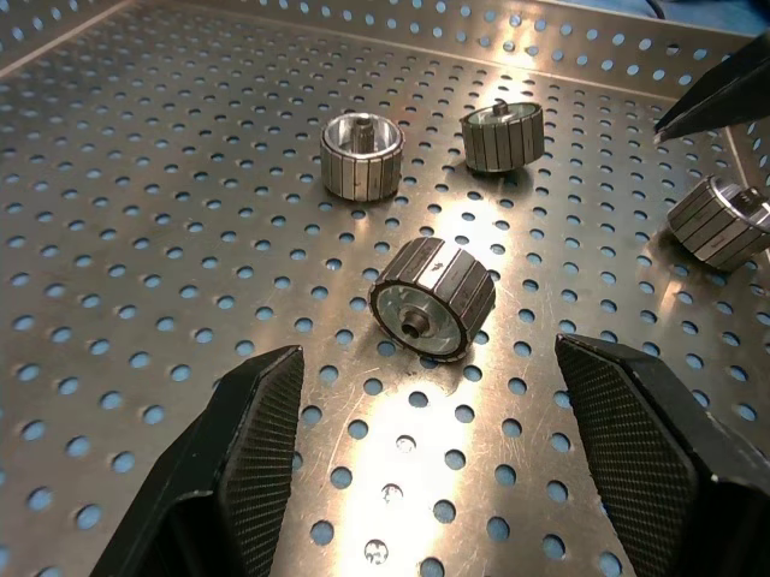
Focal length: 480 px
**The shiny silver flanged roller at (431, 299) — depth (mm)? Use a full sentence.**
Seen from the camera, the shiny silver flanged roller at (431, 299) lies at a depth of 154 millimetres.

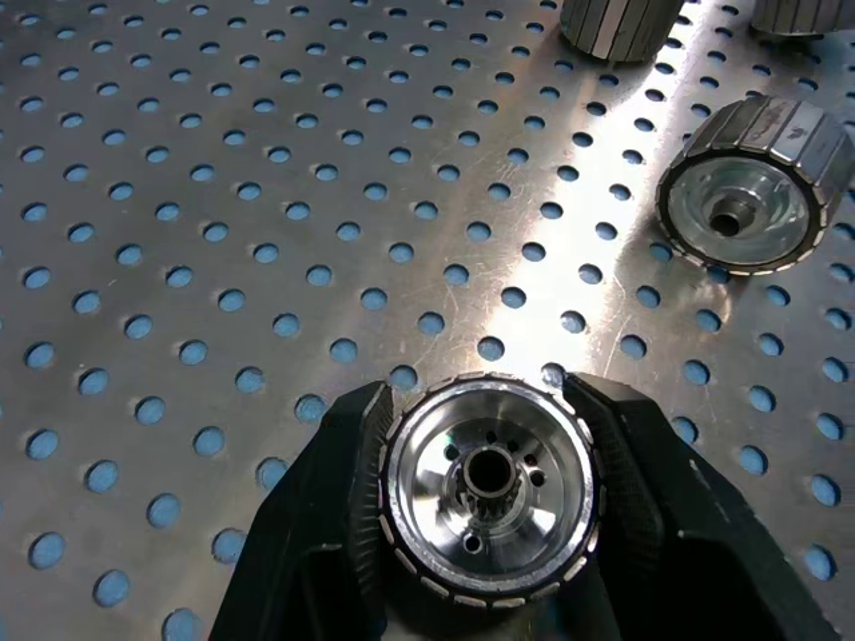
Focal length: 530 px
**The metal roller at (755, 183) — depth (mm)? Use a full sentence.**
Seen from the camera, the metal roller at (755, 183) lies at a depth of 130 millimetres.

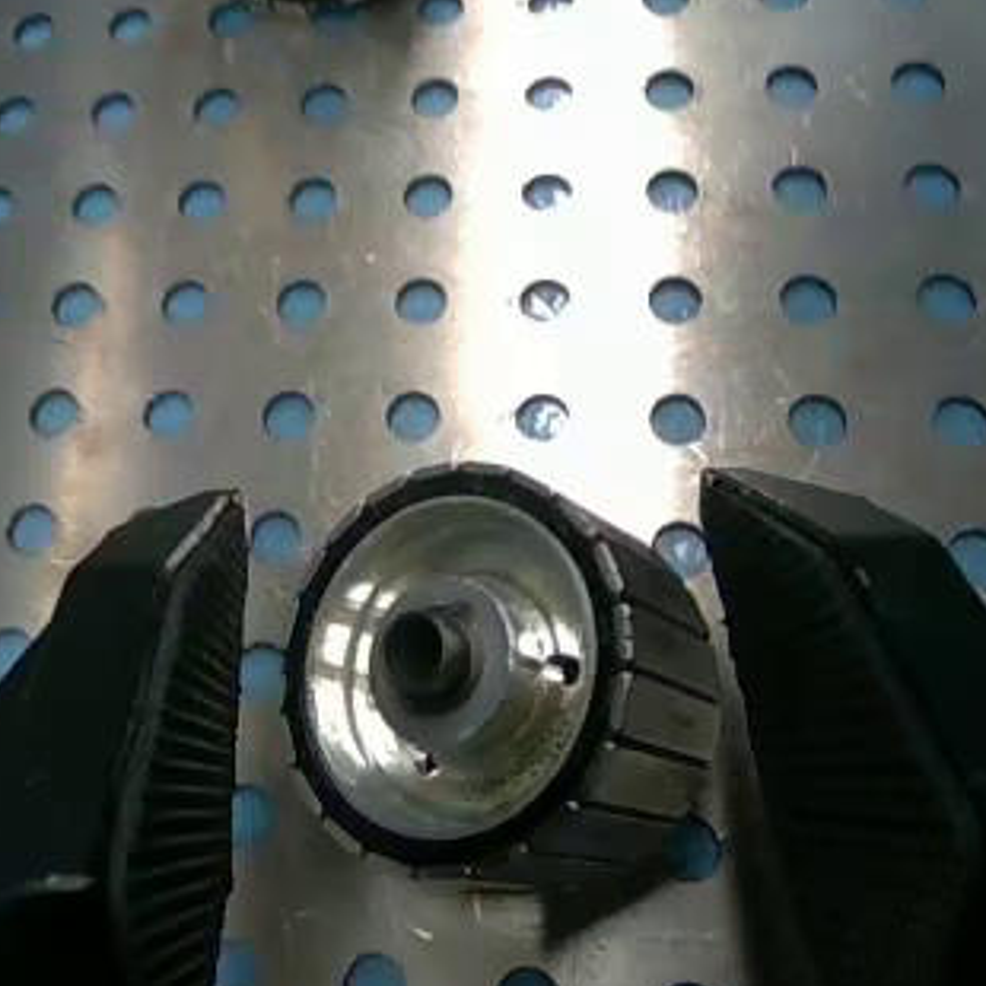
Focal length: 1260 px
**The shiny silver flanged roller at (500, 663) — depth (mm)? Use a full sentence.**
Seen from the camera, the shiny silver flanged roller at (500, 663) lies at a depth of 103 millimetres.

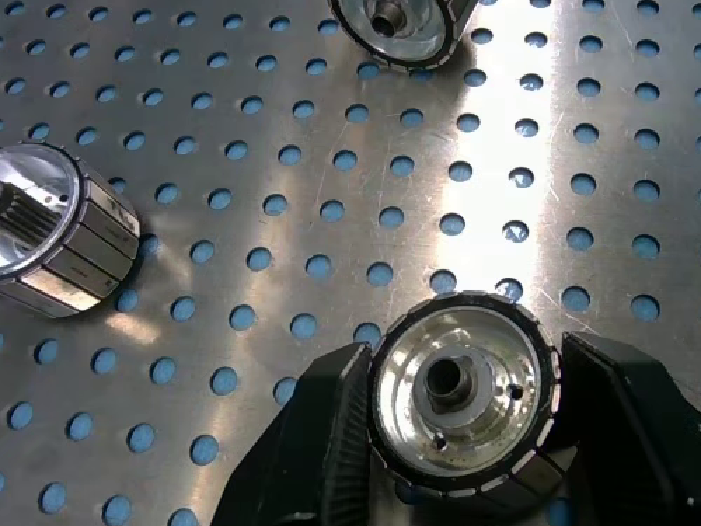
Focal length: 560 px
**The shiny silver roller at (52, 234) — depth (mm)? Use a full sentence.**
Seen from the camera, the shiny silver roller at (52, 234) lies at a depth of 120 millimetres.

